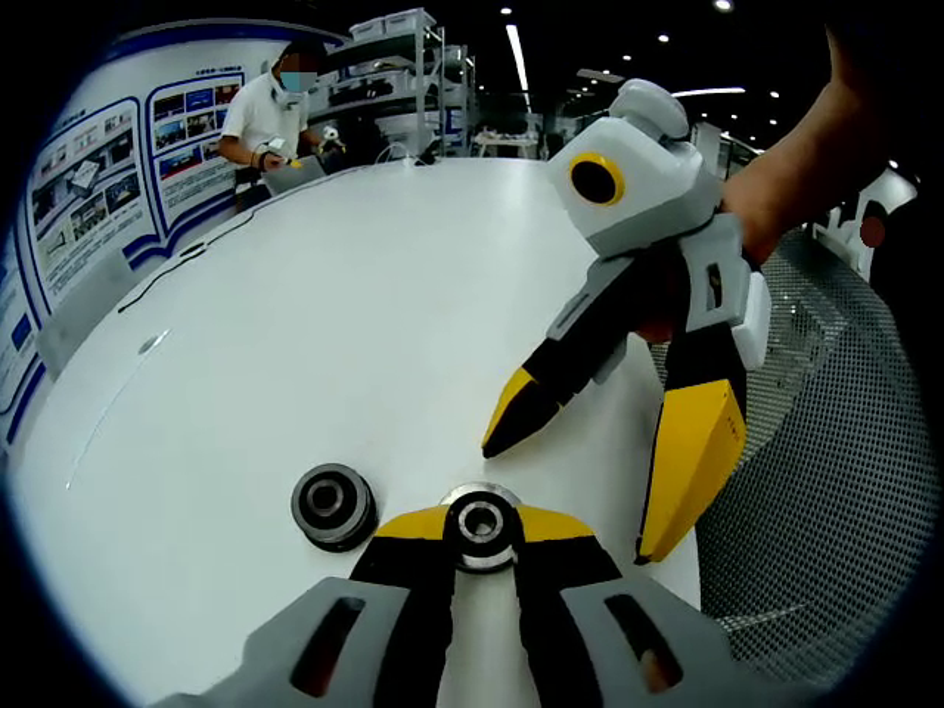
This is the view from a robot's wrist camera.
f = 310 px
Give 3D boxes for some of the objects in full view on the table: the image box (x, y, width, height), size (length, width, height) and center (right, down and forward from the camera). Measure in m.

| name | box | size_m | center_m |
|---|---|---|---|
| black metal bushing | [291, 463, 88, 90] | [0.041, 0.041, 0.021] | [-0.066, 0.077, 0.129] |

